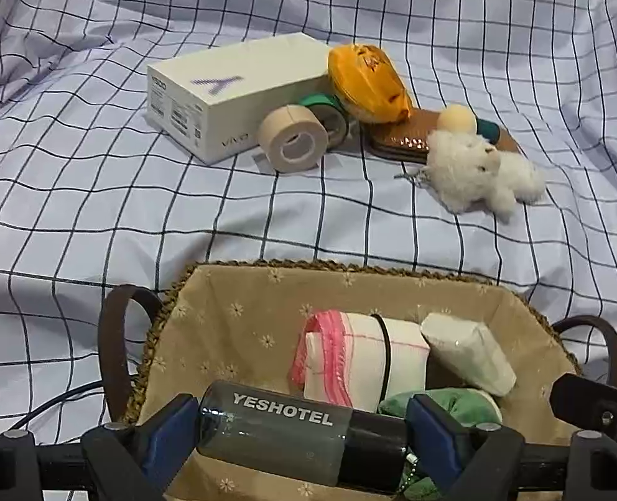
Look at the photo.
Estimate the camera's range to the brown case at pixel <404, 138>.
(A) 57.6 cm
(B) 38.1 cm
(B)

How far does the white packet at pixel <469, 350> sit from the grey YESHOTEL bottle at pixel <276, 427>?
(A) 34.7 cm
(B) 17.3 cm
(B)

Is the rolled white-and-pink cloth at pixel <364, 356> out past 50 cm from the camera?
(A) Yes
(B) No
(B)

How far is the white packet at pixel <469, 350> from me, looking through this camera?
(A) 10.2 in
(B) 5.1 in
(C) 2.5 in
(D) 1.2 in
(A)

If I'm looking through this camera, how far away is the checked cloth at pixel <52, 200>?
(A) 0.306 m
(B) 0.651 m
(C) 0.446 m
(A)

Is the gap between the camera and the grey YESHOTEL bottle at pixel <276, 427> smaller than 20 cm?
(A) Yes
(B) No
(A)

